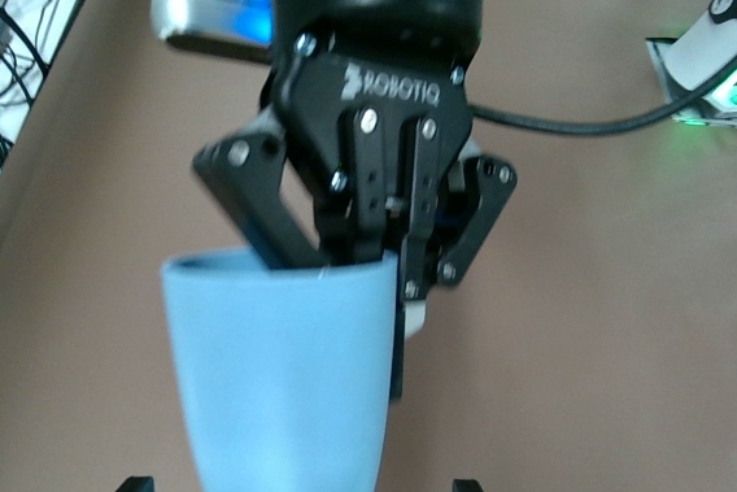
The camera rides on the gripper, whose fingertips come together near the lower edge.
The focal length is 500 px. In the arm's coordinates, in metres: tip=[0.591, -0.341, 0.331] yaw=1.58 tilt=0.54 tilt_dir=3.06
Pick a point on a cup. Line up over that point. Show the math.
Cup: pixel (283, 351)
Where the gripper would land: (306, 489)
Offset right in the image ≈ -0.008 m
Offset up in the image ≈ 0.038 m
Image right, in the arm's axes = (cos(yaw), sin(yaw)) = (cos(1.58), sin(1.58)) = (-0.009, 1.000)
Image up, in the arm's axes = (-sin(yaw), cos(yaw)) = (-1.000, -0.009)
Move = offset right × image right + offset up × image up = -0.008 × (-0.009, 1.000) + 0.038 × (-1.000, -0.009) = (-0.038, -0.008) m
Goal = tip + move = (0.591, -0.341) + (-0.038, -0.008) = (0.553, -0.349) m
Length of the move = √((-0.038)² + (-0.008)²) = 0.039 m
Lined up before moving (within 0.02 m)? 0.039 ≥ 0.02, so no
